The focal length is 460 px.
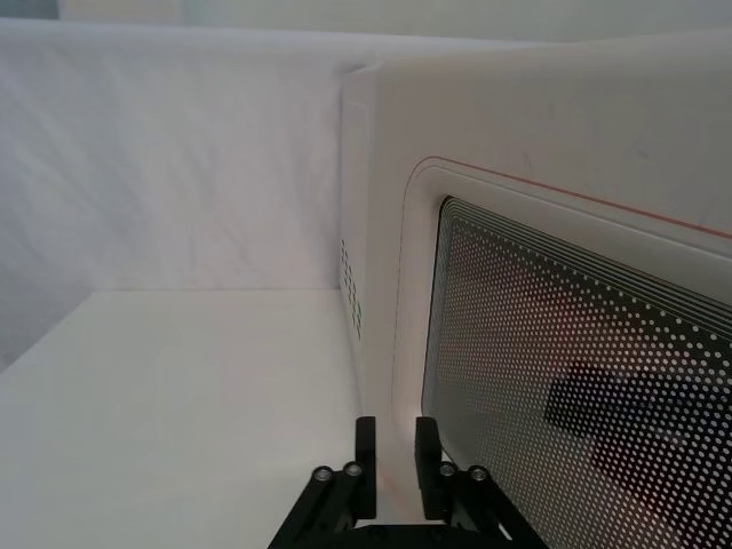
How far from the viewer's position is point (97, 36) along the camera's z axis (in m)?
0.434

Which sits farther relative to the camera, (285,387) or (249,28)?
(249,28)

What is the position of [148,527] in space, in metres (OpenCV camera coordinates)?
(-0.121, 0.138, 0.245)

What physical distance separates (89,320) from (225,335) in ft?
0.487

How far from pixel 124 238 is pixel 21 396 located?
21.5 cm

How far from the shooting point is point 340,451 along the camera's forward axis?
30.3 cm

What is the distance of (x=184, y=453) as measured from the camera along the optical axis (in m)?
0.297

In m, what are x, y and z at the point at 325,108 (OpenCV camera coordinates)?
(-0.047, -0.177, 0.479)

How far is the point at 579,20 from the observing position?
0.594 meters

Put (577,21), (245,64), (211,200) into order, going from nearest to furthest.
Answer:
(245,64)
(211,200)
(577,21)

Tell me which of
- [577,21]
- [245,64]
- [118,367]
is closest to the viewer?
[118,367]

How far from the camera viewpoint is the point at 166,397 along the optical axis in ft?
1.156

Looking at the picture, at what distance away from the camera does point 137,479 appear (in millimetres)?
276

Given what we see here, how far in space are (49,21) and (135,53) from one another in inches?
3.27

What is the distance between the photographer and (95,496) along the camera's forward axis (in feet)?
0.862

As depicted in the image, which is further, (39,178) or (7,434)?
(39,178)

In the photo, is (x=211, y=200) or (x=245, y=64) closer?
(x=245, y=64)

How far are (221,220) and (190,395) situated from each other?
0.743 feet

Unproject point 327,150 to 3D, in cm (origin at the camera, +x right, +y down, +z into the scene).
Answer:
(-4.7, -13.7, 49.7)

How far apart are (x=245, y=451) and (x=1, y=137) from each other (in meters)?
0.420

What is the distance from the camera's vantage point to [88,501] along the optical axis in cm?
25.9

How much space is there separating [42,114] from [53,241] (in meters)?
0.137

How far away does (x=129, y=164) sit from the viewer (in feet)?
1.580
